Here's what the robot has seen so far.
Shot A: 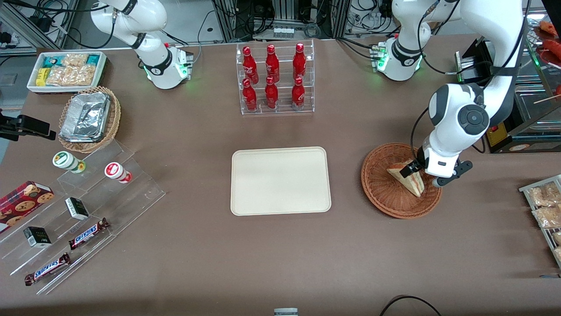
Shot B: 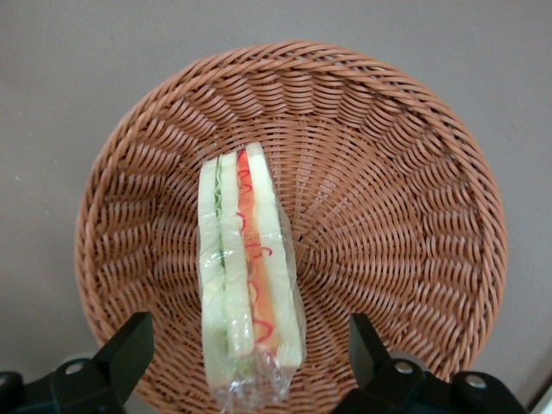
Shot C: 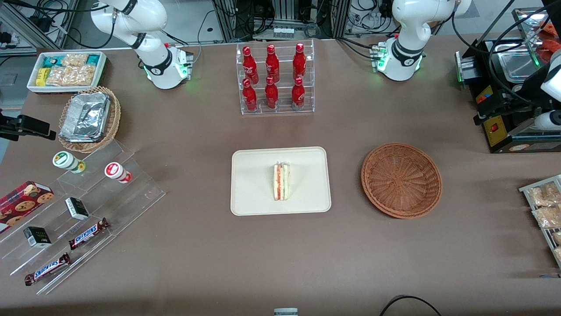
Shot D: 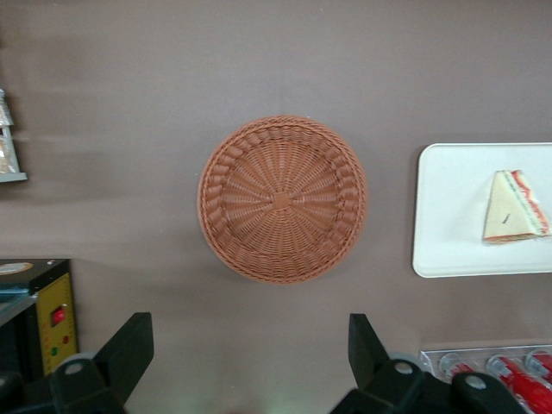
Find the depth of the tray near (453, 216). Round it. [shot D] I'd say 0.66m.
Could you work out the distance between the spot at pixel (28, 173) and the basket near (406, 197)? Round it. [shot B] About 0.31m apart.
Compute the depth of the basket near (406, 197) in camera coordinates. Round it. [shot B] 0.26m or so.
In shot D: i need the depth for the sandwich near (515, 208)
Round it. The depth is 0.60m.
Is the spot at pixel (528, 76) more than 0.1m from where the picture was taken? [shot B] yes
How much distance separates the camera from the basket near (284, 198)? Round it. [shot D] Estimated at 0.61m.
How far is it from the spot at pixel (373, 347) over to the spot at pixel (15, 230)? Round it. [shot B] My estimate is 0.31m.
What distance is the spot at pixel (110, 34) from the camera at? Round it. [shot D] 0.56m from the camera.
